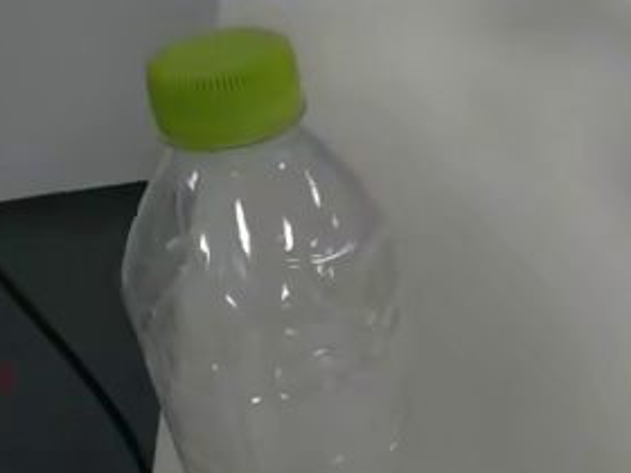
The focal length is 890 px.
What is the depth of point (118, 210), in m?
1.944
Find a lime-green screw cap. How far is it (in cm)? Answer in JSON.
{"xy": [230, 86], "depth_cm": 17.1}
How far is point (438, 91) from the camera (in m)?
0.639
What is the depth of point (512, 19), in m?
0.743
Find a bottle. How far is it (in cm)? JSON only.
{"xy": [264, 305], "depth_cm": 18.8}
